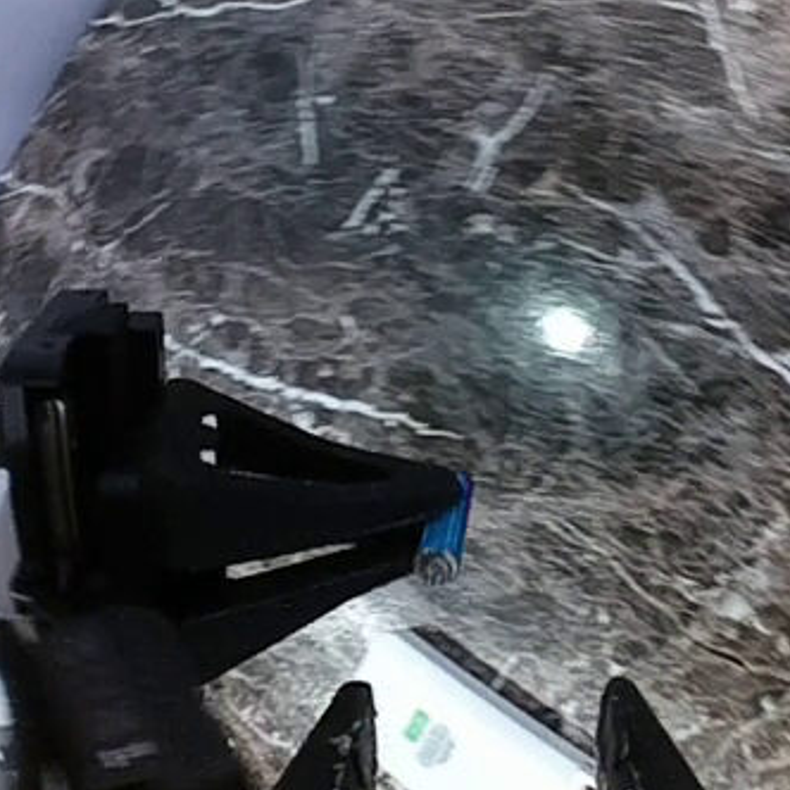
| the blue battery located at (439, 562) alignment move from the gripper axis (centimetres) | 1.1 to the left and 5.5 down |
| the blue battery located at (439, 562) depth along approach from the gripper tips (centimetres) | 8.6 |
